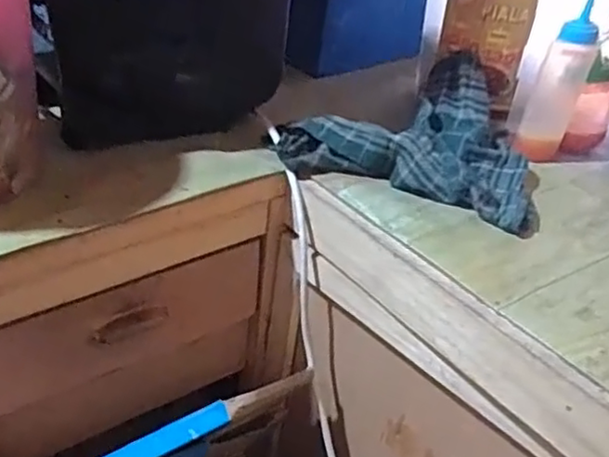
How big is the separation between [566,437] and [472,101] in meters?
0.475

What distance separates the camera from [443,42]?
0.978 m

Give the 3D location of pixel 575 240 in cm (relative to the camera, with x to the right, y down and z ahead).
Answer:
(29.5, 2.0, 76.7)

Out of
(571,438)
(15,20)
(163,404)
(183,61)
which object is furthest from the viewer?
(163,404)

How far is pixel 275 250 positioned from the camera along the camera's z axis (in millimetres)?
919

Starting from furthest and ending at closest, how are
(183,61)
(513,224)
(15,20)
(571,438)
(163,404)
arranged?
(163,404)
(183,61)
(513,224)
(15,20)
(571,438)

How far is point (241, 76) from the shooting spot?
0.913 meters

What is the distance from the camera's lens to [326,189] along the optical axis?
32.62 inches

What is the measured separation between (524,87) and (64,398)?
2.458 feet

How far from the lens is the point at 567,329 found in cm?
63.5

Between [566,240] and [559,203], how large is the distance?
8.2 cm

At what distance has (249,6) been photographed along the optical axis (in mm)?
869

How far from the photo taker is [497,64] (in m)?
0.939

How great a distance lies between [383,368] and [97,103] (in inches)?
20.10

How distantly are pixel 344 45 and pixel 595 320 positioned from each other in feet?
2.484

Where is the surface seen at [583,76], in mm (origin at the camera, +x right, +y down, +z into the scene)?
(335, -177, 887)

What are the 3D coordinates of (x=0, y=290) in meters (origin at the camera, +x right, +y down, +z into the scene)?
(-0.336, 0.067, 0.666)

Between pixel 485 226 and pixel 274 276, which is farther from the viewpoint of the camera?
pixel 274 276

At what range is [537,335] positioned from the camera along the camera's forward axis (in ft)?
2.044

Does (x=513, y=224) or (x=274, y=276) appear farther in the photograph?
(x=274, y=276)

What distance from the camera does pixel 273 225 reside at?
0.893 meters

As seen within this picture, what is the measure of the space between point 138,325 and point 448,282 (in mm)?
389

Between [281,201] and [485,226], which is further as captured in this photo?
[281,201]
